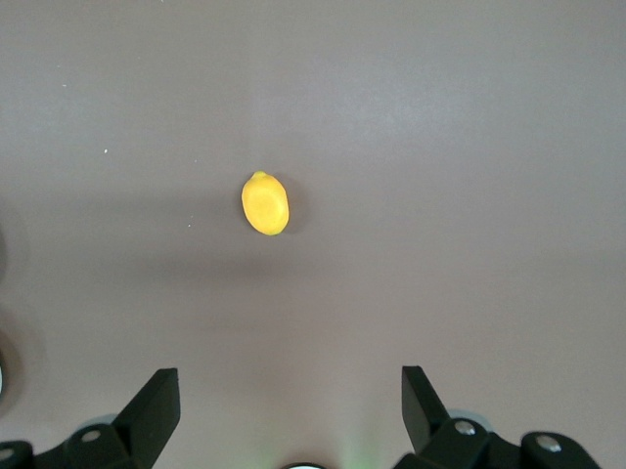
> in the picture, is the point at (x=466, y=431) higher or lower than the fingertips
lower
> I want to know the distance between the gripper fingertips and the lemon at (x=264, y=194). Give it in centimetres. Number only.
36.7
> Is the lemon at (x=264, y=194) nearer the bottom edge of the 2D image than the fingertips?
no
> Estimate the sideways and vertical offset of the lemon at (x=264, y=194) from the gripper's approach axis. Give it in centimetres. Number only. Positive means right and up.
(-5.4, 7.4)
